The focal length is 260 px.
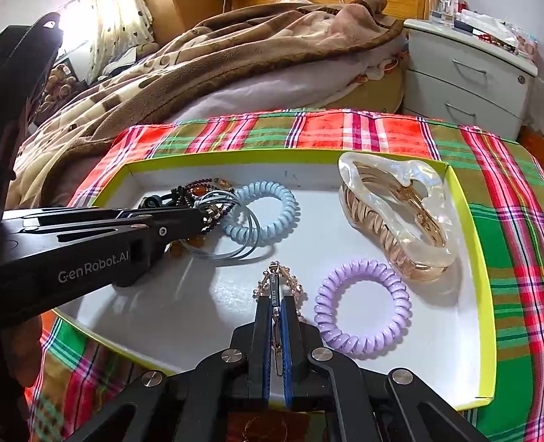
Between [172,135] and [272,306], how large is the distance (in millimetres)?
257

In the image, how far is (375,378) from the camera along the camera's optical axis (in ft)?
0.215

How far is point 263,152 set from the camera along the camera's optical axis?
18.4 cm

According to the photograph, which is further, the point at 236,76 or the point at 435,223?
the point at 236,76

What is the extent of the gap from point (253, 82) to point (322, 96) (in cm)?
16.9

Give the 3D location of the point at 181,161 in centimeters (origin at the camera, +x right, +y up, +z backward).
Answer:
(-7.6, 5.1, -20.5)

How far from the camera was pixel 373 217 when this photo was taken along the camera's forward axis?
5.29 inches

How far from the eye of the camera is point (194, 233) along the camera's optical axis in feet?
0.534

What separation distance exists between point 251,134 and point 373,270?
0.182 m

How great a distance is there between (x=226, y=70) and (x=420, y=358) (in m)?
0.544

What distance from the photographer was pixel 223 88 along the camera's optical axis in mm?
444

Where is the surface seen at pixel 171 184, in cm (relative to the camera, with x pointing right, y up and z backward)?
(-9.1, 3.4, -22.0)

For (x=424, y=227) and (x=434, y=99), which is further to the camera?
(x=434, y=99)

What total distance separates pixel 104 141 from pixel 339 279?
0.460 metres

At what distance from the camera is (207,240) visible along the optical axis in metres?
0.174

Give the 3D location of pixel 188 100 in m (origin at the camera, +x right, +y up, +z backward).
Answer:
(-0.157, 0.229, -0.432)

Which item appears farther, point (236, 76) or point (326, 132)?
point (236, 76)

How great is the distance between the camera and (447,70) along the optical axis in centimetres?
50.6

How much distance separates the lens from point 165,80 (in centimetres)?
43.0

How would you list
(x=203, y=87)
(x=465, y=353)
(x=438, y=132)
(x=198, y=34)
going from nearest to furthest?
(x=465, y=353) < (x=438, y=132) < (x=203, y=87) < (x=198, y=34)

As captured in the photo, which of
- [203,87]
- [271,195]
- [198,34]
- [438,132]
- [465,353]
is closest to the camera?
[465,353]

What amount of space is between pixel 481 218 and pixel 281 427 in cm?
19.5

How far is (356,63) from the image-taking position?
0.531m
